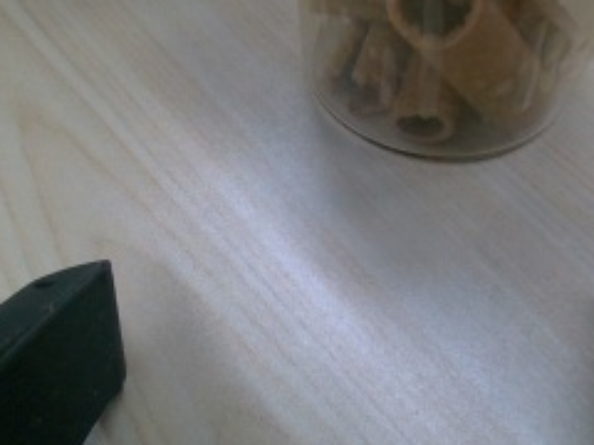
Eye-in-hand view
**What's the depth of the point at (518, 428) in this frame? (in cm)**
It's 8.8 cm away.

**From where this photo was taken, how far away is the point at (196, 317)? (in cm)**
Around 10.2 cm.

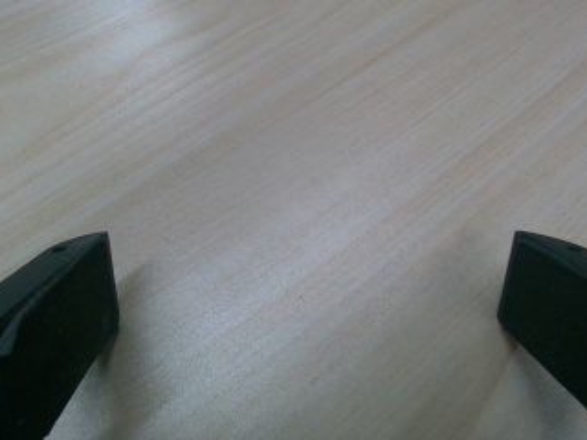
**What's the depth of the point at (149, 380) in this frame? (in cm)**
It's 8.9 cm away.

**From where this photo was taken, how far away is the point at (109, 264)? (in cm)**
Around 7.9 cm.

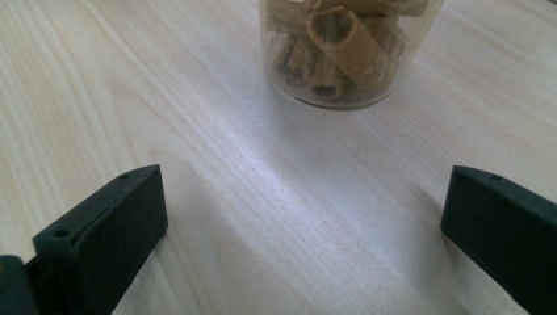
**What's the depth of the point at (263, 113) in this frame? (in cm)**
It's 11.7 cm away.

**From where this photo was taken, how far away is the point at (245, 67)? (in cm)**
Around 12.9 cm.

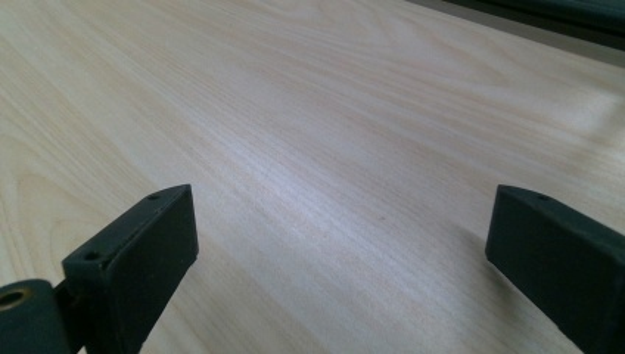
**What's the depth of the point at (34, 273) in this frame? (in cm)**
It's 11.7 cm away.

**From where this photo was taken, how far away is the point at (482, 252)? (in cm)**
Around 10.4 cm.

